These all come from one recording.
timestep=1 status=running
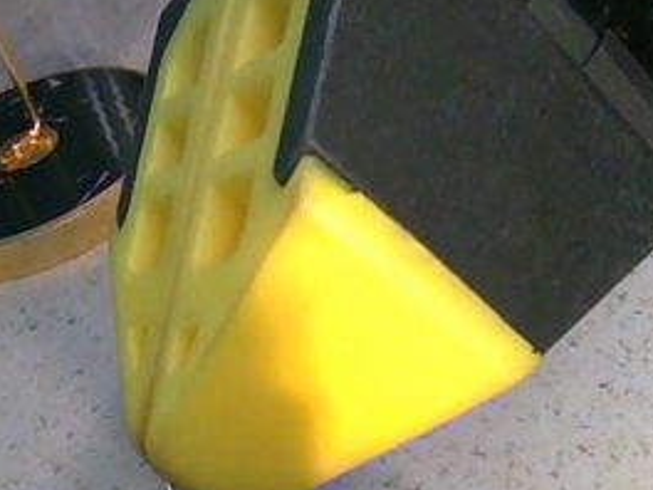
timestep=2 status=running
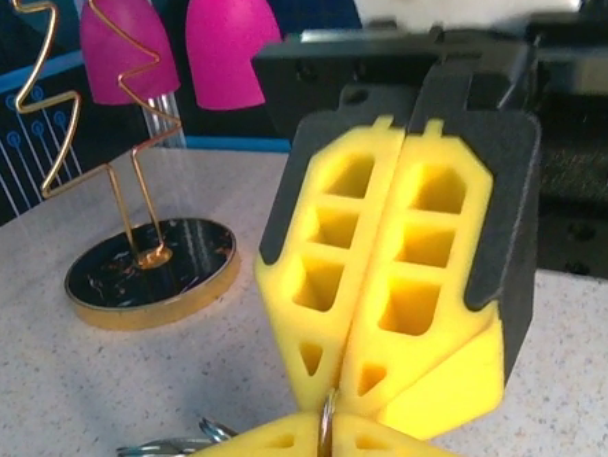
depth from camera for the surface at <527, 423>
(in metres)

Looks like 0.304 meters.

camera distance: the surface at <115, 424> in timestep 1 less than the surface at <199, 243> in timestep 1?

No

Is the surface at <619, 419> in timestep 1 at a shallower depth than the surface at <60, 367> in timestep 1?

Yes

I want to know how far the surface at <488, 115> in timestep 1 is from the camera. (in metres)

About 0.102 meters from the camera.

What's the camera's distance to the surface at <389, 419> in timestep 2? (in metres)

Roughly 0.094 meters.

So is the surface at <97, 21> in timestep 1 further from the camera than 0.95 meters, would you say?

No

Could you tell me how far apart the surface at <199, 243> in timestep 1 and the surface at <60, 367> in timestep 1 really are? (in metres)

Around 0.289 meters, point to point.

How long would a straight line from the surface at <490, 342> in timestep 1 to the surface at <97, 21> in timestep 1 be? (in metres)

Around 0.574 meters.

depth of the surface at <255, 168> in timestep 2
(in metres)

It's about 0.700 meters away.

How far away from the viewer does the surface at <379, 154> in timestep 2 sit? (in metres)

0.109 meters.

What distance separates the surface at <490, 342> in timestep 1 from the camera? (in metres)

The camera is 0.099 meters from the surface at <490, 342> in timestep 1.

